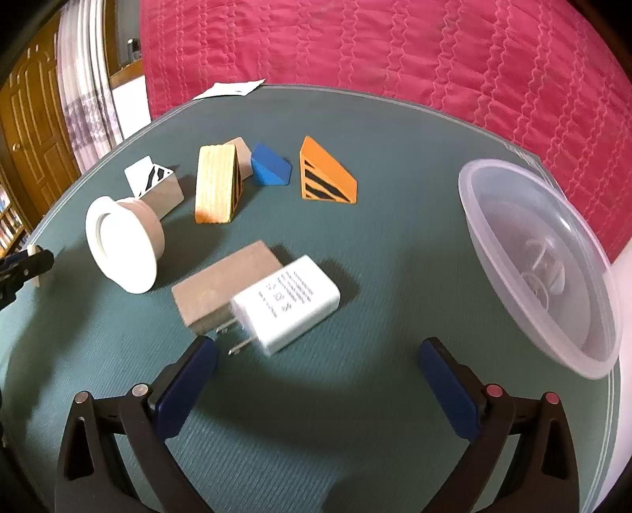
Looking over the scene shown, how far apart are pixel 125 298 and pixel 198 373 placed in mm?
92

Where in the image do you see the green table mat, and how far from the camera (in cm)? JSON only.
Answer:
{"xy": [355, 253], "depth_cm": 15.2}

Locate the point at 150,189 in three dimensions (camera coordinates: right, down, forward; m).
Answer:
(-0.127, -0.059, 0.145)

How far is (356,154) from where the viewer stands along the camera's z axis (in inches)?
8.85

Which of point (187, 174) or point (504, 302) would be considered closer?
point (504, 302)

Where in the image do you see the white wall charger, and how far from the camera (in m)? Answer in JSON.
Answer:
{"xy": [290, 302], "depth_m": 0.108}

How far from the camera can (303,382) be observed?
10.6 centimetres

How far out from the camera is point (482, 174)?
172mm

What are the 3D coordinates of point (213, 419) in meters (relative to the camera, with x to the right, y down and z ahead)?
(-0.050, 0.073, 0.092)

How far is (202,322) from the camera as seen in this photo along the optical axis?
0.112 metres

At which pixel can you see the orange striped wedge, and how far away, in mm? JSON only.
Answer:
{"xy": [325, 174], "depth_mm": 161}

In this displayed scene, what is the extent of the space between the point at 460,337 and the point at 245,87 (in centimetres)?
55.7

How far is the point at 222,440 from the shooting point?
0.086 metres

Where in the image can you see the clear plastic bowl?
(552,253)

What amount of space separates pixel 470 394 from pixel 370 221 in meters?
0.132

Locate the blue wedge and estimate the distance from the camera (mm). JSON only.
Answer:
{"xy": [271, 166], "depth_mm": 183}

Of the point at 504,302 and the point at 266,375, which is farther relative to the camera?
the point at 504,302

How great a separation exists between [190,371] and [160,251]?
3.12 inches

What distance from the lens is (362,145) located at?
23.8 cm

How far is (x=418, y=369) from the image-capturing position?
0.360 feet

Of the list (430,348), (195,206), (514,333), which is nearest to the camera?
(430,348)

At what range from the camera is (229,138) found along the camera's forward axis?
0.250m

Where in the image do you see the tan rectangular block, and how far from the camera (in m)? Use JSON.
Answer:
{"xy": [223, 282], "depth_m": 0.122}
